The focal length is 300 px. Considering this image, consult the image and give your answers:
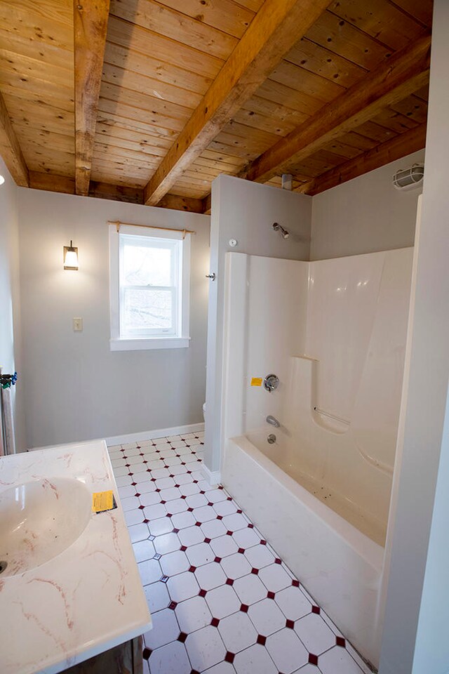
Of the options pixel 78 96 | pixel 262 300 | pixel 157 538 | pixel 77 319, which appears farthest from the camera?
pixel 77 319

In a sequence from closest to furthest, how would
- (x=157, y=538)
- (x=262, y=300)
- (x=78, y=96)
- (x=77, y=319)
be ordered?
1. (x=78, y=96)
2. (x=157, y=538)
3. (x=262, y=300)
4. (x=77, y=319)

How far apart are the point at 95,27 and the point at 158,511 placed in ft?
8.17

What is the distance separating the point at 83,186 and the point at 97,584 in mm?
2656

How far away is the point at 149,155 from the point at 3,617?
2.52 meters

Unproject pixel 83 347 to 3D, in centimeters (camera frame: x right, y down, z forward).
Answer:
(-130, 10, 278)

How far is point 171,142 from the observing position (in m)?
2.04

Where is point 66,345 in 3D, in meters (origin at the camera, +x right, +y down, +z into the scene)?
(-1.43, 0.08, 2.72)

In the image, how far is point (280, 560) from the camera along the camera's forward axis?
1.71 meters

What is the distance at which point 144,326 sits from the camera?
306 cm

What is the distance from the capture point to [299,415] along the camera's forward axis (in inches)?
95.0

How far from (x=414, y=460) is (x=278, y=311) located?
1568mm

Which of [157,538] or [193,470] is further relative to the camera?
[193,470]

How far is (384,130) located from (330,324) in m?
1.29

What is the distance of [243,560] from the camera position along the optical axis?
1708 mm

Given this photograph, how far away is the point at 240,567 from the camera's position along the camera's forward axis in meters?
1.66

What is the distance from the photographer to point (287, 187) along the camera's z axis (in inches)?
98.0

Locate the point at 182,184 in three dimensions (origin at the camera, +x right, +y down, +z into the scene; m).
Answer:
(-0.40, -1.42, 2.80)

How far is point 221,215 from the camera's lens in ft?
7.17

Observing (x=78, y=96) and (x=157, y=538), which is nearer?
(x=78, y=96)

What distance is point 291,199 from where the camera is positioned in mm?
2451

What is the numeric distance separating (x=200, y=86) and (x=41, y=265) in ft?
6.24

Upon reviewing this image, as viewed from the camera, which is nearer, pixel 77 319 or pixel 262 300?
pixel 262 300
